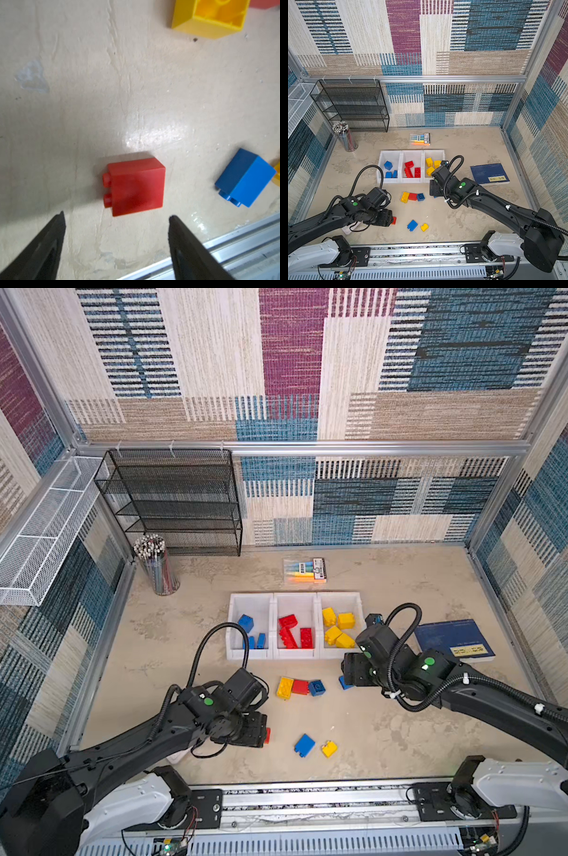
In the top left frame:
Please report the left/right offset of the loose red lego at pixel (x=135, y=186) from the gripper. Answer: 0.5 inches to the right
By how much should the gripper move forward to bring its tips level with the loose red lego at pixel (x=135, y=186)? Answer: 0.8 inches
